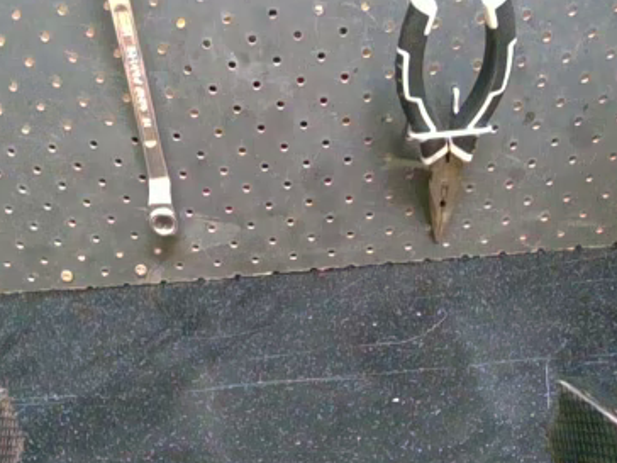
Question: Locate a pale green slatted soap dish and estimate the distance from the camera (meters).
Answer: No pale green slatted soap dish in view.

Question: Depth reading at pixel column 587, row 0 (meters)?
Answer: 0.315 m.

Question: How far does the pliers lie from the point of view of this shot (meters)?
Answer: 0.308 m.

Question: how about the wrench, is it farther than 0.2 m from the camera
Yes or no?
Answer: Yes.

